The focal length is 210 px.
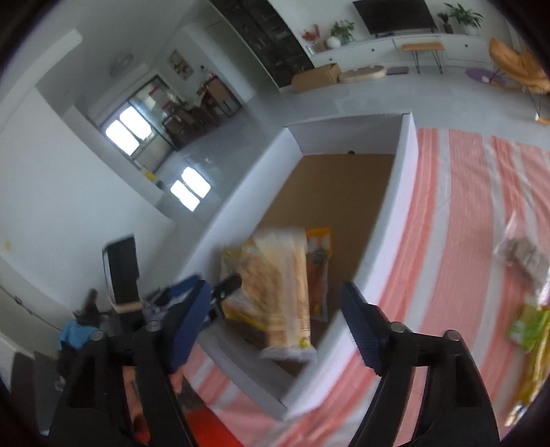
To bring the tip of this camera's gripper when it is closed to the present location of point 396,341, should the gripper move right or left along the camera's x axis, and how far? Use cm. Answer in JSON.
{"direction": "right", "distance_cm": 4.7}

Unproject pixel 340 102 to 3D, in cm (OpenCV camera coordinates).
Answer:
(67.4, -123.9, 177.0)

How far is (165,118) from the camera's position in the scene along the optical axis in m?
3.931

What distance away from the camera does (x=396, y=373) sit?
0.048 meters

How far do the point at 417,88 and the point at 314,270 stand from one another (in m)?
2.084

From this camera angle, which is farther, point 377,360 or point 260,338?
point 260,338

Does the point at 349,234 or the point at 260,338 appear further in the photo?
the point at 349,234

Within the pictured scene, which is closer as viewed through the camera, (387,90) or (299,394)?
(299,394)

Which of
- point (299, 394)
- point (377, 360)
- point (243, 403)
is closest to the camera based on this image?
point (377, 360)

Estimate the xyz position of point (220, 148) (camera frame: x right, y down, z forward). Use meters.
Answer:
(-0.723, -1.096, 2.759)

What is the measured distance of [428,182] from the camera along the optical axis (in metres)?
0.292

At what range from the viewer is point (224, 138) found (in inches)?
115.43

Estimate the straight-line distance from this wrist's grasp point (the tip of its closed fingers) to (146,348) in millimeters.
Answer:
85

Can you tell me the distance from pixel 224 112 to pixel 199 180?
6.245ft

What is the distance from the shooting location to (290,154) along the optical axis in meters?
0.503

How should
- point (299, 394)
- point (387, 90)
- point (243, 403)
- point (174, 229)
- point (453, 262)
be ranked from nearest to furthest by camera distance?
1. point (299, 394)
2. point (453, 262)
3. point (243, 403)
4. point (387, 90)
5. point (174, 229)

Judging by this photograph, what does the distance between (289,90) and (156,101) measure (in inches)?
126.15

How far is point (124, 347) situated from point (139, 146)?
486.8cm

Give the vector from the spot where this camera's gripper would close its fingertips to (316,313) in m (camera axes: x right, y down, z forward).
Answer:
(0.062, 0.088, 0.156)

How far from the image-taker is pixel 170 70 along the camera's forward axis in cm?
344.6

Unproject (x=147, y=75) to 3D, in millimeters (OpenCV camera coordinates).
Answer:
(-3034, -3682, 3458)

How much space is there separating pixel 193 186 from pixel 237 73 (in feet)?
8.459

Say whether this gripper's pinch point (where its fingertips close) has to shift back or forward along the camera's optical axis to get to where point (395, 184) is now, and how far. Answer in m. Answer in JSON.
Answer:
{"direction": "forward", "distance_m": 0.089}

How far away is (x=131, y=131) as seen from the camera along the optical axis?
3.608m

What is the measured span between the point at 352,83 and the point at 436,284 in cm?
252.9

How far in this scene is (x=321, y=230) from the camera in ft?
1.193

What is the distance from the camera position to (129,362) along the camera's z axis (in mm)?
61
